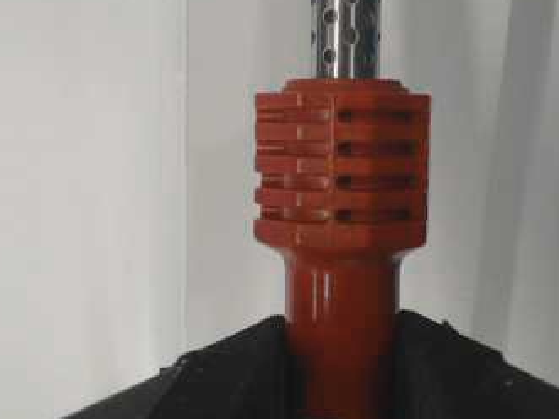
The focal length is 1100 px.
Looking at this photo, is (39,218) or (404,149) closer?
(404,149)

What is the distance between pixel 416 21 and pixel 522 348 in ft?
0.254

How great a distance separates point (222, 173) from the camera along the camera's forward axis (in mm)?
216

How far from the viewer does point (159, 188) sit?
22.3 cm

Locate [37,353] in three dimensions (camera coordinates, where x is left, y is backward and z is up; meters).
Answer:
(0.051, -0.236, -0.031)

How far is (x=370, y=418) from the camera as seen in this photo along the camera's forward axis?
15.3cm

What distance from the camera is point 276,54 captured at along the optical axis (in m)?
0.206

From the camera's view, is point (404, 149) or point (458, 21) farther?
point (458, 21)

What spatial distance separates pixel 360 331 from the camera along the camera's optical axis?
0.152 metres

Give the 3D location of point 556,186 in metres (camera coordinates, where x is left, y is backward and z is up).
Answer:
(-0.057, -0.223, 0.005)

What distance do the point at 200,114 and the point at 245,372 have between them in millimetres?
99

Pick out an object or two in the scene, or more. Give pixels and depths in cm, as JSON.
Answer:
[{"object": "soldering iron", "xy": [338, 359], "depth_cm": 15.2}]

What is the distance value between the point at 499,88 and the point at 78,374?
10.7 cm

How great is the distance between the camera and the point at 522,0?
0.682 feet

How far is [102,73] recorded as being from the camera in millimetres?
214

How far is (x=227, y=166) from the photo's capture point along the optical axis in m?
0.215

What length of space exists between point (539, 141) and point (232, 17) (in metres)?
0.066

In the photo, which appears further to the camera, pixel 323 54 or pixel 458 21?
pixel 458 21
